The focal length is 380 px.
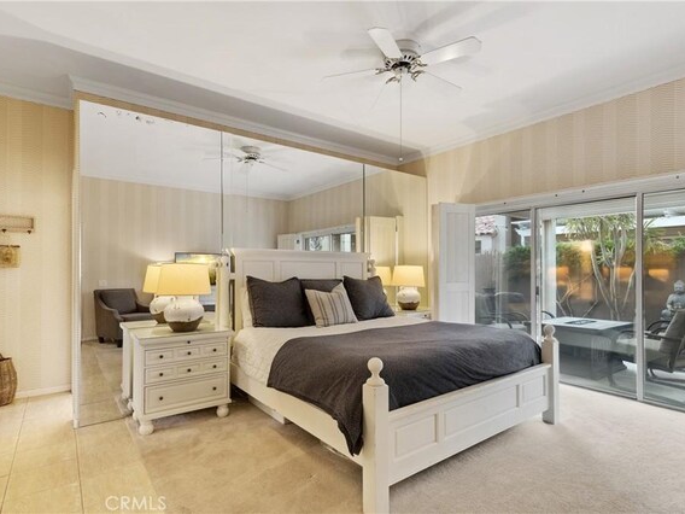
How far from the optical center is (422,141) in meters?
5.06

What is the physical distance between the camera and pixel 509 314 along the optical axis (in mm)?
4788

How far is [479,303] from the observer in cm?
515

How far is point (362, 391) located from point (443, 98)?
9.91 ft

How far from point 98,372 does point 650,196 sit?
16.8 feet

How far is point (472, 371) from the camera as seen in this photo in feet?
8.06

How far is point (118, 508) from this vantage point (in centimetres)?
195

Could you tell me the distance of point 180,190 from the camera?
3.59m

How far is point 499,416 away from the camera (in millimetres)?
2640

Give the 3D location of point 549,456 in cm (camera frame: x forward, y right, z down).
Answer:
(252, 136, 132)

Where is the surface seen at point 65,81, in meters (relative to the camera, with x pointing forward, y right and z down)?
(3.29, -2.41, -1.53)

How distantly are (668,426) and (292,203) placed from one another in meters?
3.92

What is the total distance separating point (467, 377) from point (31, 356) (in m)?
3.88

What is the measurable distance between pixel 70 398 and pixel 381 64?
162 inches

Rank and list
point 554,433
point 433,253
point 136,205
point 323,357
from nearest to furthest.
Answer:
point 323,357 → point 554,433 → point 136,205 → point 433,253

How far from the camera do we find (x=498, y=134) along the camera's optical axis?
15.0ft

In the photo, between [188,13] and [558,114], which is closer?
[188,13]

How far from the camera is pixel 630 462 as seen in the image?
2.44 metres

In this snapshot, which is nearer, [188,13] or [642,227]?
[188,13]

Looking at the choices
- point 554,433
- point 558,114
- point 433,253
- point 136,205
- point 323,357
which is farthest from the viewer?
point 433,253

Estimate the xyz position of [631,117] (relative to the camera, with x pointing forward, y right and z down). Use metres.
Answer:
(3.53, 2.67, -1.29)

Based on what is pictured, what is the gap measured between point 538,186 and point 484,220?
90 centimetres

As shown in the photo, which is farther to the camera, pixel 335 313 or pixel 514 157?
pixel 514 157
